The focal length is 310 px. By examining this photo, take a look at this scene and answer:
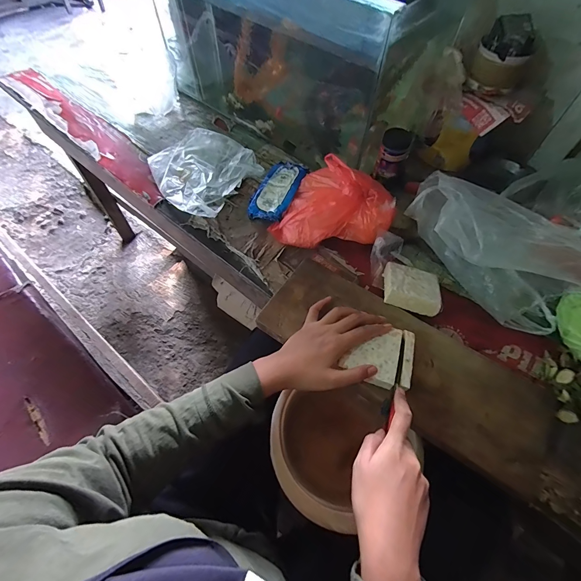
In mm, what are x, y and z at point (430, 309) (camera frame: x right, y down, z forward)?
(219, 30, 490)

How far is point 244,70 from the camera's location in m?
0.708

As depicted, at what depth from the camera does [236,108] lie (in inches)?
31.22

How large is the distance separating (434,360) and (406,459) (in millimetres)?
177

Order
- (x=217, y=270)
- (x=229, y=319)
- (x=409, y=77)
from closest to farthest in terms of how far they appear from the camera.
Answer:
(x=409, y=77) → (x=217, y=270) → (x=229, y=319)

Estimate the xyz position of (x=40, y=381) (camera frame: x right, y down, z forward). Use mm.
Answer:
(-562, 204, 707)

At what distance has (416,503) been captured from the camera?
31.0 cm

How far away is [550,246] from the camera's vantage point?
1.557 feet

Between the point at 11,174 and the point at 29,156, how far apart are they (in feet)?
0.471

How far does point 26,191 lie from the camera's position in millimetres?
1606

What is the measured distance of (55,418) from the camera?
678mm

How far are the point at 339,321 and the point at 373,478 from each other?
0.195 metres

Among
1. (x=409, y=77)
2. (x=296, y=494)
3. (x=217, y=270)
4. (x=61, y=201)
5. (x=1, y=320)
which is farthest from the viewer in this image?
(x=61, y=201)

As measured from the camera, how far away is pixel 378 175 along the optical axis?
2.168ft

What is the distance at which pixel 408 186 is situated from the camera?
651 mm

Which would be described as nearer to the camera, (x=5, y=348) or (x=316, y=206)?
(x=316, y=206)

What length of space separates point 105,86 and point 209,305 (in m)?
0.764

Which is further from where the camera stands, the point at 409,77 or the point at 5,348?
the point at 5,348

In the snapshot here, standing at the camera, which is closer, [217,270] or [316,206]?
[316,206]

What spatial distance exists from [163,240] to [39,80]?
719mm

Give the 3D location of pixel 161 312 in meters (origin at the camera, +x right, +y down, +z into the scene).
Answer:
(-0.526, 0.090, 1.283)

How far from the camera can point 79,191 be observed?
5.355 ft

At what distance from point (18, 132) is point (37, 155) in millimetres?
237
